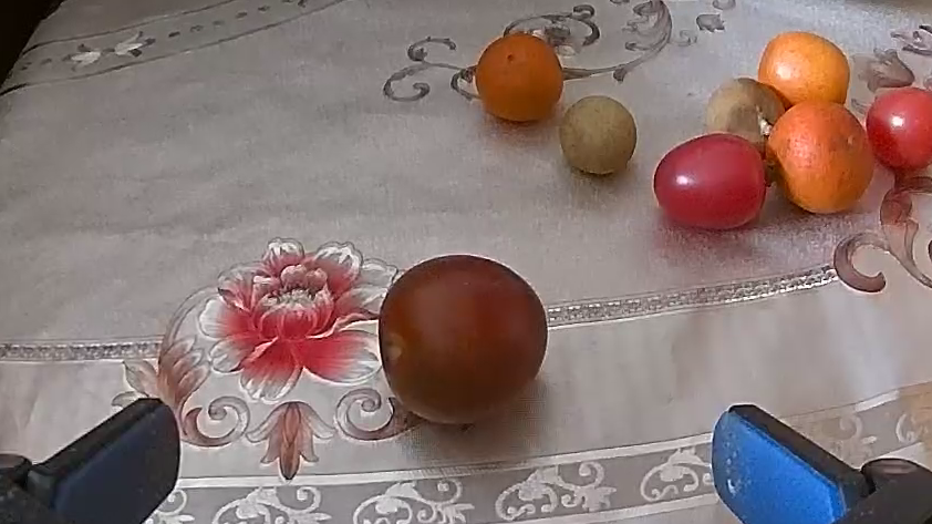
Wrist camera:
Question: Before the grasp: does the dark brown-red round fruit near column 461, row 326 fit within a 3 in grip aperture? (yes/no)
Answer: yes

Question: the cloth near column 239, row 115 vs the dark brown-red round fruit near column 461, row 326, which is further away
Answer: cloth

